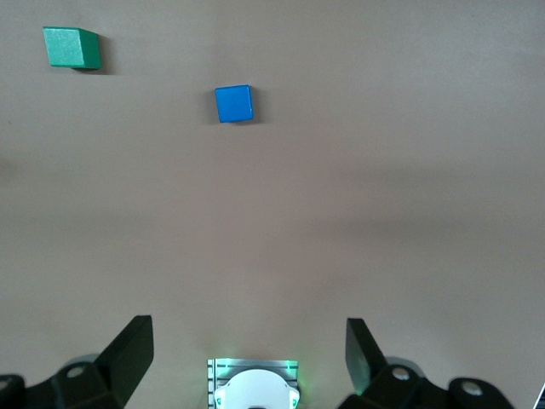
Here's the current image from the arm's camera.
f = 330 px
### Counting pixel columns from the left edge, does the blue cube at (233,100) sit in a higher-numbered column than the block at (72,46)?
yes

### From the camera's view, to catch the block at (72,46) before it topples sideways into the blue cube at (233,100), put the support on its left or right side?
right

